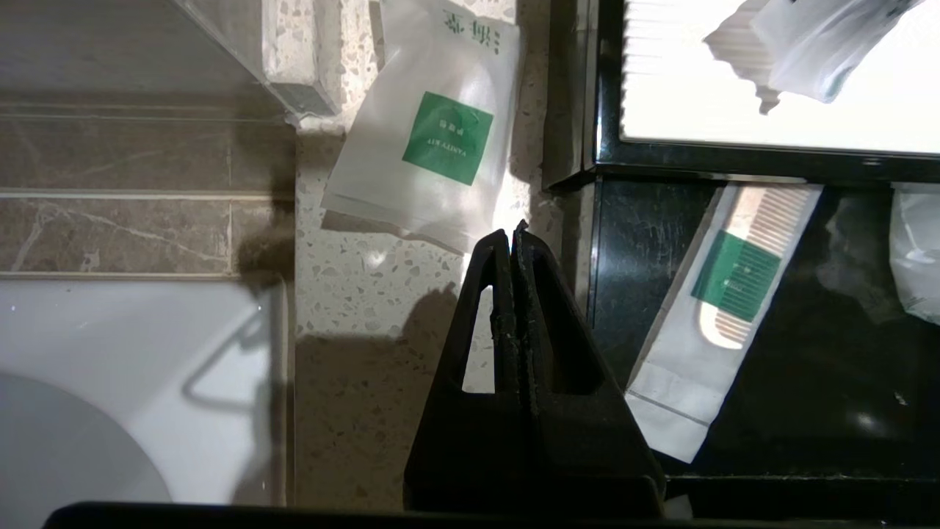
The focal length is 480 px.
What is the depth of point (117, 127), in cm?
44.0
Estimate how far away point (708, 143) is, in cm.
13.8
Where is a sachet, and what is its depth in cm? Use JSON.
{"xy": [432, 157], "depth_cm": 17.6}
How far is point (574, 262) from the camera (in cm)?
19.1
